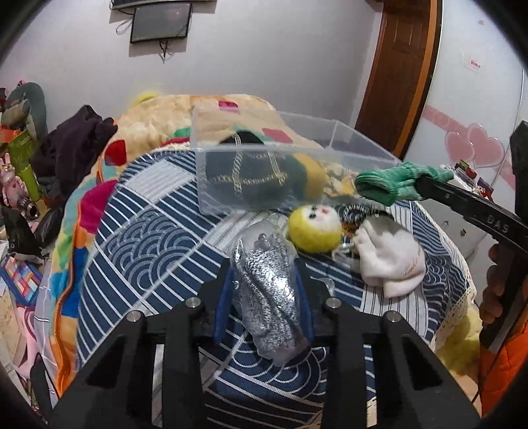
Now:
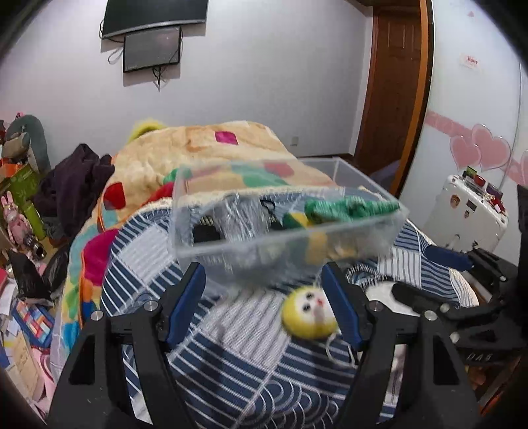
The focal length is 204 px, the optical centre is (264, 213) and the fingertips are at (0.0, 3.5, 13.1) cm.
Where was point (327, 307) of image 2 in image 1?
[332, 215]
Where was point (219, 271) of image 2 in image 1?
[229, 189]
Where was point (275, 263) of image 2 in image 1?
[279, 187]
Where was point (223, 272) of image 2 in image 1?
[232, 190]
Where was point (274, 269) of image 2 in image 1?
[276, 197]
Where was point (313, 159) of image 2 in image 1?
[314, 119]
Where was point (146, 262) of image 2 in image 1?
[153, 187]
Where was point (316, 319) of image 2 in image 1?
[322, 225]
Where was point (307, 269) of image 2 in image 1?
[306, 201]
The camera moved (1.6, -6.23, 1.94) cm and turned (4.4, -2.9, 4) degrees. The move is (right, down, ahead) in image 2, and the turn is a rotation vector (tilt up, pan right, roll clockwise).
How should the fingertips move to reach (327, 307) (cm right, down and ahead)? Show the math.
Match in image 1: (332, 215)
Lens distortion: too large to triangulate
Estimated depth ~ 14.1 cm
Right of the camera ~ 4.9 cm
Down from the camera ~ 7.3 cm
From the fingertips = (right, down, depth) - fingertips = (4.9, 7.3, 14.1) - (0.0, 3.5, 13.1) = (4.9, 3.8, 1.0) cm
Would the fingertips close on that exact spot? no
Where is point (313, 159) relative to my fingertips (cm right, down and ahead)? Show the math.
Match in image 1: (314, 119)
Lens distortion: too large to triangulate
Estimated depth ~ 31.3 cm
Right of the camera ~ 7.9 cm
Down from the camera ~ -8.7 cm
From the fingertips = (right, down, depth) - fingertips = (7.9, -8.7, 31.3) - (0.0, 3.5, 13.1) = (7.9, -12.2, 18.2) cm
Would the fingertips close on that exact spot? no
